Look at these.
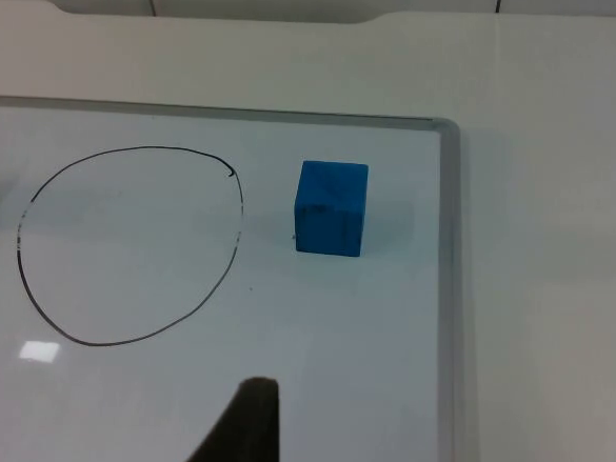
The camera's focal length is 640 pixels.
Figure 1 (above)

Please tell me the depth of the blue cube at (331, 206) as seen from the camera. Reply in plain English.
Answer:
The camera is 44.3 cm from the blue cube at (331, 206).
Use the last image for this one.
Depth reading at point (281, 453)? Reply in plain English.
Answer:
The depth is 37.6 cm.
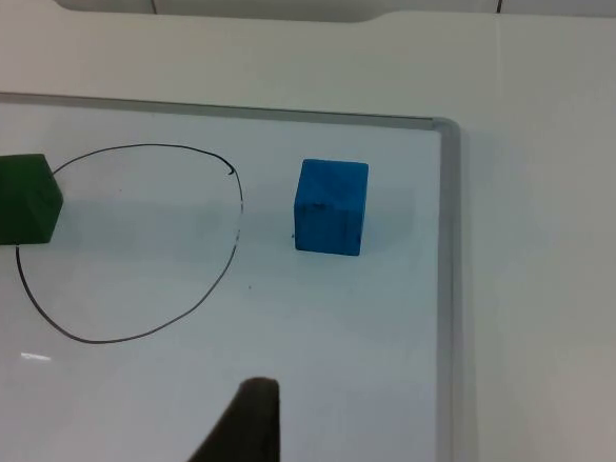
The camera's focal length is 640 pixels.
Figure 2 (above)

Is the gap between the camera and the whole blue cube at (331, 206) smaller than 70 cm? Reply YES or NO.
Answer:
YES.
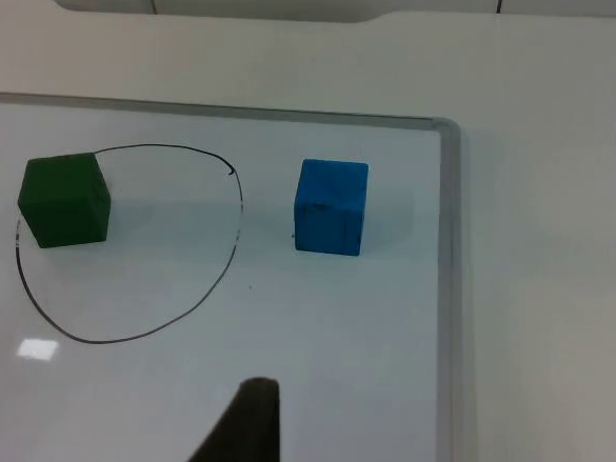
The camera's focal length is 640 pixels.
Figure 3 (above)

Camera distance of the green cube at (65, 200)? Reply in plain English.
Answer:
Its depth is about 45.7 cm.
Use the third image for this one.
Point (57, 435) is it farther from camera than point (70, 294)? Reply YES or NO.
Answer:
NO.
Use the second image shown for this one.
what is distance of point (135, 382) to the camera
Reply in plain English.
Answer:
41.1 cm.
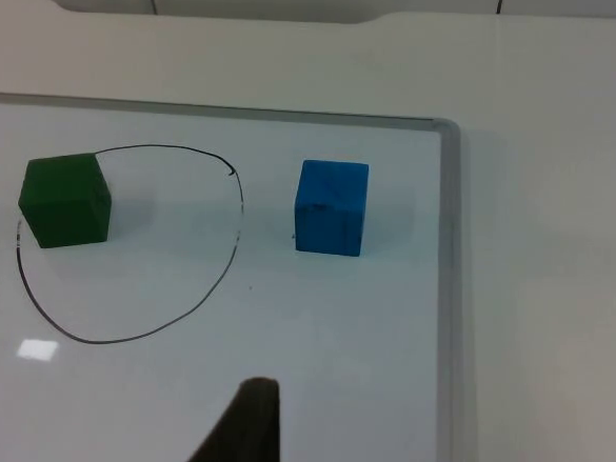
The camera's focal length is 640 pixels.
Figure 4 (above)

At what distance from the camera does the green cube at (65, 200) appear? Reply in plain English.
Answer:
About 45.7 cm.
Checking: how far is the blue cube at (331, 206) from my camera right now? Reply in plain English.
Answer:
Its depth is about 44.2 cm.
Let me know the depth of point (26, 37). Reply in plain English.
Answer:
I'd say 71.1 cm.
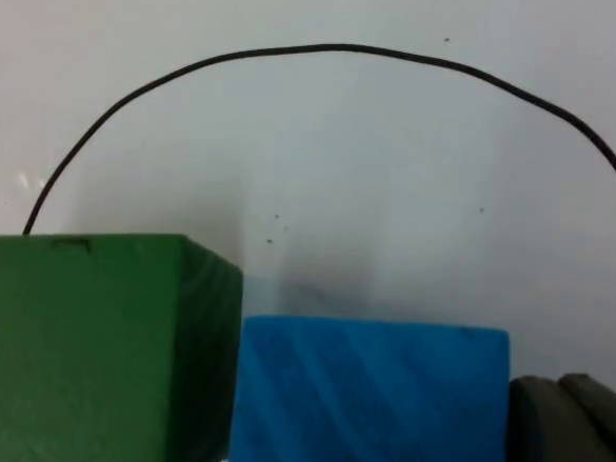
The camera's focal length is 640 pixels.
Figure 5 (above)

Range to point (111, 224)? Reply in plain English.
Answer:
Around 18.6 cm.
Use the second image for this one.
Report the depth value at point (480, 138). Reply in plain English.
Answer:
Maybe 57.1 cm.
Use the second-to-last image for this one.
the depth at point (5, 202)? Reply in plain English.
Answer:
I'd say 53.1 cm.
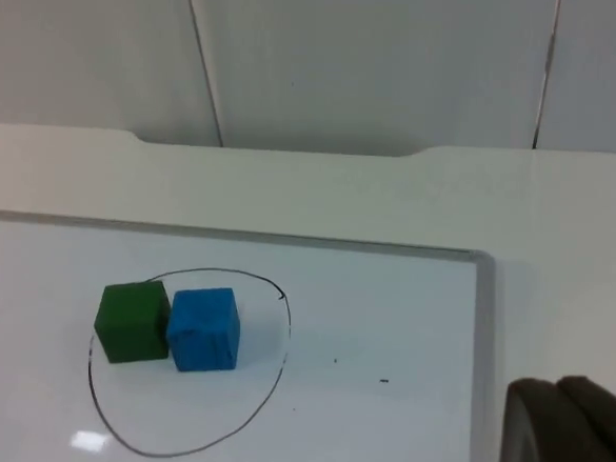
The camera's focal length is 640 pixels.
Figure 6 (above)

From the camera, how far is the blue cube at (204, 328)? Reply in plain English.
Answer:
The blue cube at (204, 328) sits about 49.9 cm away.
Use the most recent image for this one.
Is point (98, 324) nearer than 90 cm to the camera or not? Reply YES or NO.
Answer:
YES.
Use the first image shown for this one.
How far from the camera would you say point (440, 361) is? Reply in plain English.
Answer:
Depth: 41.5 cm.
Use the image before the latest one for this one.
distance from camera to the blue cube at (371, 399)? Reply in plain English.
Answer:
11.5 cm from the camera.
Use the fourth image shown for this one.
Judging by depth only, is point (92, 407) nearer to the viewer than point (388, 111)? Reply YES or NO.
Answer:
YES.
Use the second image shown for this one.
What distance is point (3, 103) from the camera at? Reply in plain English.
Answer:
62.1 cm.
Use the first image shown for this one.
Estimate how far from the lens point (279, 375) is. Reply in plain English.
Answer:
41.2 cm.
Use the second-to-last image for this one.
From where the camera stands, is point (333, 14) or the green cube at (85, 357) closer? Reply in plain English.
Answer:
The green cube at (85, 357), by the look of it.
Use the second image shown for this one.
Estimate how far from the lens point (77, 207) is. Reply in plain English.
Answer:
Approximately 52.1 cm.
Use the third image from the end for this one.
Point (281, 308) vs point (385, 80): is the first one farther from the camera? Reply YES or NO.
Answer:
NO.
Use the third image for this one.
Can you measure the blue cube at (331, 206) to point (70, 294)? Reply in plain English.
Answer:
Just about 19.8 cm.
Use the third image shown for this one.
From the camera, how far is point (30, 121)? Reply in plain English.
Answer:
60.1 cm, roughly.
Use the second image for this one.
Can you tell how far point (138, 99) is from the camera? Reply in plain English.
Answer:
Approximately 62.5 cm.
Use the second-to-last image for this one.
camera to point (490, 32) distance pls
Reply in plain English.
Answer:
Roughly 18.2 cm from the viewpoint.
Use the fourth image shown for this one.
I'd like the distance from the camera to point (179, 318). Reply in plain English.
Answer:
It's roughly 44.5 cm from the lens.
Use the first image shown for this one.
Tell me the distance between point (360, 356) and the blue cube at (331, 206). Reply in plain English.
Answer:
approx 10.4 cm
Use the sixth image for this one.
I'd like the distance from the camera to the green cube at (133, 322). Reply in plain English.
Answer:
51.3 cm from the camera.
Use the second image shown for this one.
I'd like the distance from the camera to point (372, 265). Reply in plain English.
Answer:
It's 47.0 cm away.
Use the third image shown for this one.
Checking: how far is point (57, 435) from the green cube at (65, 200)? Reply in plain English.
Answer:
It's about 16.2 cm.
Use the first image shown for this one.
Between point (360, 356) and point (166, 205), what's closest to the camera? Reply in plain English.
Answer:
I'd say point (360, 356).
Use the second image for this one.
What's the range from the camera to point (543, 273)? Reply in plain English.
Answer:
46.5 cm from the camera.
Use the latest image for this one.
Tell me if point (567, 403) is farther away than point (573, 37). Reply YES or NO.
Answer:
NO.
